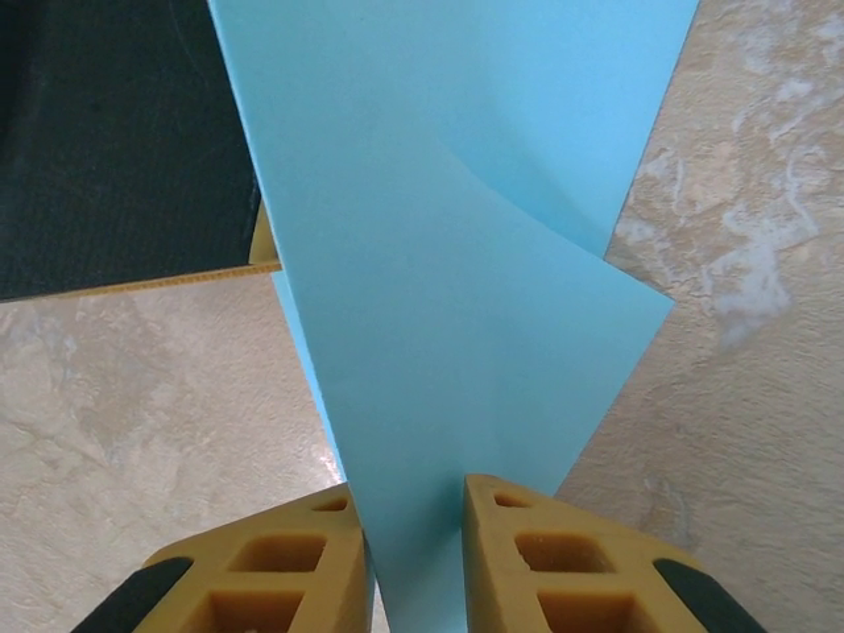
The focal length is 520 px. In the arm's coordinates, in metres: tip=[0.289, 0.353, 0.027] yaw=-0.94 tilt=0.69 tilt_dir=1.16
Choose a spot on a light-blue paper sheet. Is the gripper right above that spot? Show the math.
Light-blue paper sheet: pixel (493, 379)
Going straight down, the gripper lands at: (422, 500)
Gap right in the picture ≈ 0.015 m
Gap up in the picture ≈ 0.022 m
Picture right, in the arm's axes = (cos(yaw), sin(yaw)) = (cos(-0.94), sin(-0.94)) = (0.590, -0.808)
Picture up, in the arm's axes = (-sin(yaw), cos(yaw)) = (0.808, 0.590)
Move = gap right · picture right + gap up · picture up = 0.015 · (0.590, -0.808) + 0.022 · (0.808, 0.590) = (0.027, 0.001) m
New position = tip + move = (0.289, 0.353) + (0.027, 0.001) = (0.316, 0.354) m
Distance to move = √(0.027² + 0.001²) = 0.027 m
Lined up (within 0.02 m)? 0.027 ≥ 0.02, so no
